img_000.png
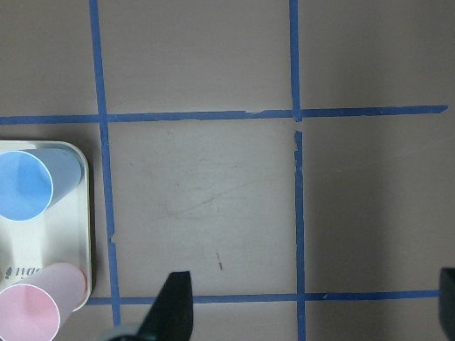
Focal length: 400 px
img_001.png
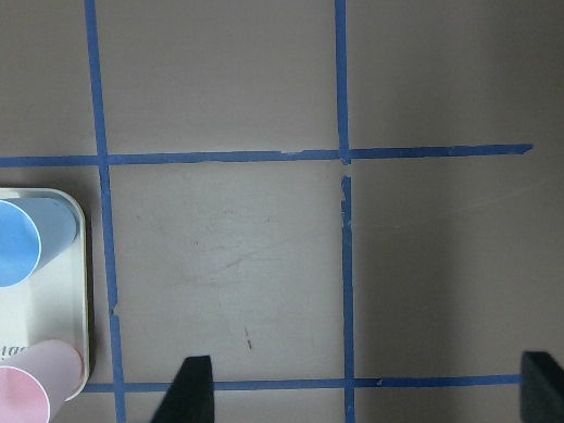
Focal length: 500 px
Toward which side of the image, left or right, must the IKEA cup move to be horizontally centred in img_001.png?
Right

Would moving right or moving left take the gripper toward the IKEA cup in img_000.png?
Left

